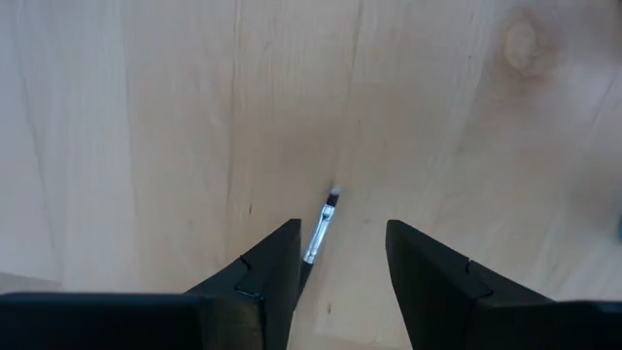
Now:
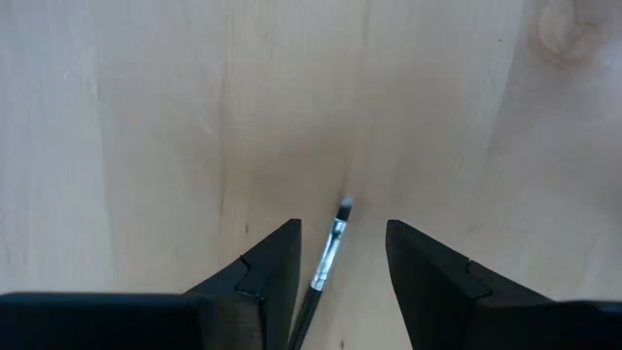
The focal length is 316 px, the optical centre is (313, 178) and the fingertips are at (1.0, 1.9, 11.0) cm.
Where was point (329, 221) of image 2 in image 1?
[320, 206]
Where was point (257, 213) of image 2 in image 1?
[258, 198]
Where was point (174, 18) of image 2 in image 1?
[190, 25]
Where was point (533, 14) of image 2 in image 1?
[499, 36]
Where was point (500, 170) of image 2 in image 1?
[467, 168]
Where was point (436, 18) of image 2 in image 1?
[415, 37]
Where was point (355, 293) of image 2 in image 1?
[341, 266]
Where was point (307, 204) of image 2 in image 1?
[301, 191]
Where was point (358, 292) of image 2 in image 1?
[344, 265]
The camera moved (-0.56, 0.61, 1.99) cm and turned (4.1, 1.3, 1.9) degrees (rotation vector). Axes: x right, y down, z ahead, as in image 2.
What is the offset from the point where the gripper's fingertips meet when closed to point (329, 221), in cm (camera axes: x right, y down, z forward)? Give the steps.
In image 1: (320, 206)
Lens distortion: small
Corrected for the turn = (320, 206) rotated by (-4.1, -1.3, -1.9) degrees = (314, 229)
Disparity in x = 314 - 329 = -15 px
Pixels from centre = 314 - 313 = 1 px
Depth = (focal length · move right - pixels from centre · move ahead) / disparity = (316 · (-0.56) - 1 · 1.99) / (-15) = (-176.96 - 1.99) / (-15) = -178.95 / (-15) = 11.9 cm
Right of the camera = (x - centre x) · depth / focal length = (329 - 313) · 11.9 / 316 = 0.6 cm
Down from the camera = (y - centre y) · depth / focal length = (221 - 178) · 11.9 / 316 = 1.6 cm
Offset = (right, down, depth) - fingertips = (0.6, 1.6, 11.9) - (1.0, 1.9, 11.0) = (-0.4, -0.3, 0.9) cm
Is that point where the fingertips would close? maybe
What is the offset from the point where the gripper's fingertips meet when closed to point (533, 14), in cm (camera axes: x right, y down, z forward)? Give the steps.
In image 1: (499, 36)
Lens distortion: small
Corrected for the turn = (499, 36) rotated by (-4.1, -1.3, -1.9) degrees = (480, 58)
Disparity in x = 480 - 533 = -53 px
Pixels from centre = 480 - 313 = 167 px
Depth = (focal length · move right - pixels from centre · move ahead) / disparity = (316 · (-0.56) - 167 · 1.99) / (-53) = (-176.96 - 332.33) / (-53) = -509.29 / (-53) = 9.6 cm
Right of the camera ≈ 6.8 cm
Down from the camera ≈ -5.1 cm
Offset = (right, down, depth) - fingertips = (6.8, -5.1, 9.6) - (1.0, 1.9, 11.0) = (5.8, -7.0, -1.4) cm
Is that point where the fingertips would close? no
